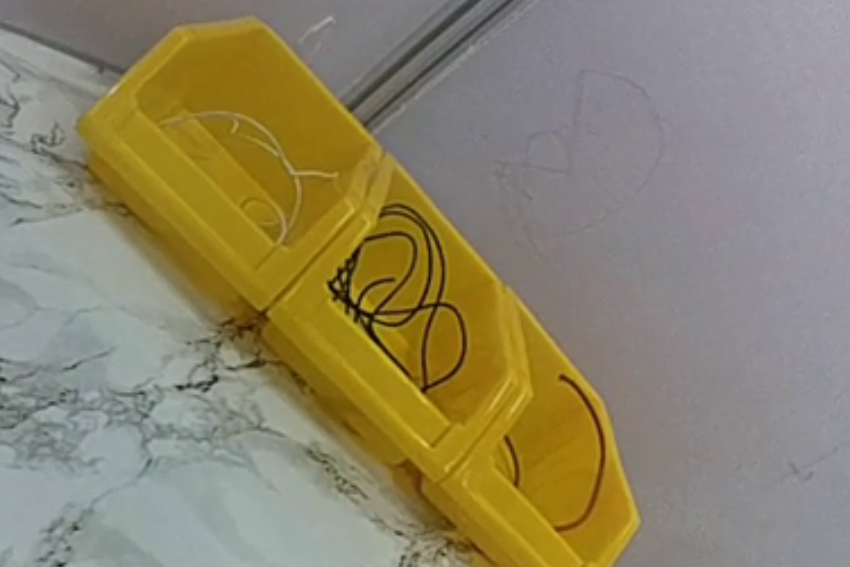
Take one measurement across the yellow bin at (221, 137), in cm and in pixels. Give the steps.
Actual size: about 12.2 cm
Edge pixels: (143, 58), (325, 251)
Size in pixels = sqrt((325 - 143)^2 + (251 - 58)^2) = 265 px
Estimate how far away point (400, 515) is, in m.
0.38
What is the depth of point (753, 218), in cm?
50.4
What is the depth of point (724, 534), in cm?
49.7
